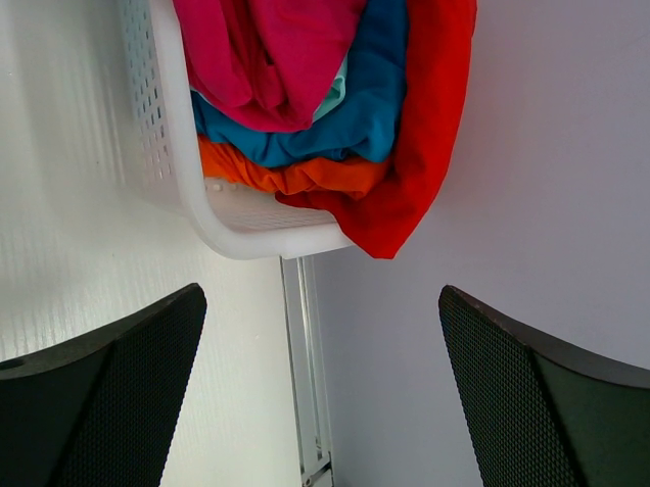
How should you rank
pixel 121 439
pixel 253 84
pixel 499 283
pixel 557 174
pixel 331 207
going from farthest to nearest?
pixel 499 283, pixel 557 174, pixel 331 207, pixel 253 84, pixel 121 439

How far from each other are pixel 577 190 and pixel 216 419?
0.337 meters

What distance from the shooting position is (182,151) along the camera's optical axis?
7.09 inches

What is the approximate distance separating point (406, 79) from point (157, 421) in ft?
0.776

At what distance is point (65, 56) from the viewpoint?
0.237 m

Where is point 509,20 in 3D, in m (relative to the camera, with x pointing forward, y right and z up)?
(0.328, 0.153, 0.185)

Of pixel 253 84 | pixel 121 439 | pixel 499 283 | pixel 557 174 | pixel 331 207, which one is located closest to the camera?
pixel 121 439

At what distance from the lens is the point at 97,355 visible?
0.082m

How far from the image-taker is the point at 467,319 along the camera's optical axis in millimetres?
120

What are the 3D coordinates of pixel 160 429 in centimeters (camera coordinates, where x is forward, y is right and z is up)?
(11.0, -4.6, -5.2)

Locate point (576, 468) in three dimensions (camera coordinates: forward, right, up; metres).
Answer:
(0.068, 0.044, -0.039)

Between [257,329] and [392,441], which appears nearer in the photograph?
[257,329]

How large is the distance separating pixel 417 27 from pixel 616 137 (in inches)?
6.92

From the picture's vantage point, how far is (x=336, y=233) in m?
0.269

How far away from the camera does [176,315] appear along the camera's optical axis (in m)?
0.121

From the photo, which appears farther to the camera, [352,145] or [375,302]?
[375,302]

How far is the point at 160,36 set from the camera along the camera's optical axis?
0.174 meters

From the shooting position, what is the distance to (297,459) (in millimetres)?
380

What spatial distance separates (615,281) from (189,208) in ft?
1.034

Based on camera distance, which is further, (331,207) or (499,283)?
(499,283)

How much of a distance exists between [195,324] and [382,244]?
0.507ft

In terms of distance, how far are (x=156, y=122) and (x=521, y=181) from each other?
0.285 metres

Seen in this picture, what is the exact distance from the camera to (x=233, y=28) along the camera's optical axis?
0.674 ft
